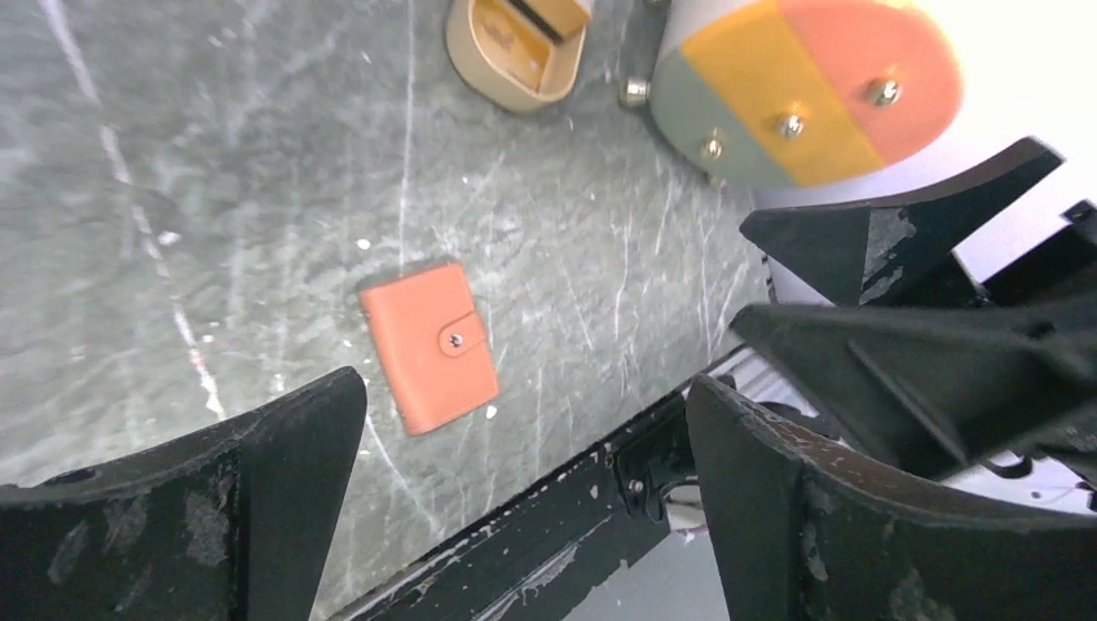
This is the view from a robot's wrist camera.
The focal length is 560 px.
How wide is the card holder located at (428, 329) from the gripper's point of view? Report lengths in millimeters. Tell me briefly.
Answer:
79 millimetres
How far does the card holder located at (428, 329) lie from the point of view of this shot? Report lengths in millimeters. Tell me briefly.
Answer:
391 millimetres.
